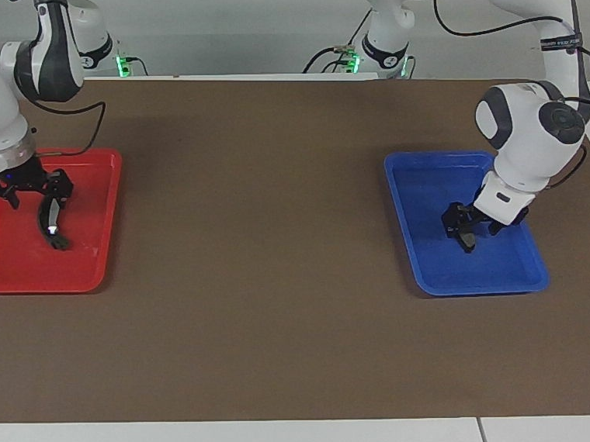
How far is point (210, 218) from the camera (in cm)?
100.2
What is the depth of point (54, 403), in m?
0.792
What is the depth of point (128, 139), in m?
1.120
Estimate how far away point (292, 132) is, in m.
1.141
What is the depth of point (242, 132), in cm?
114.1
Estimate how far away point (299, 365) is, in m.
0.837
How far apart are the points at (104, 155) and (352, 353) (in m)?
0.659
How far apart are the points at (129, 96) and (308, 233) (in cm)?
56.9
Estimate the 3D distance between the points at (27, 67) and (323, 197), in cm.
63.2
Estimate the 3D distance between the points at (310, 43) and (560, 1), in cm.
124.1
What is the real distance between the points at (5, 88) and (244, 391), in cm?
62.0
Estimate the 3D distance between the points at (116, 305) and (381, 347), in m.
0.491
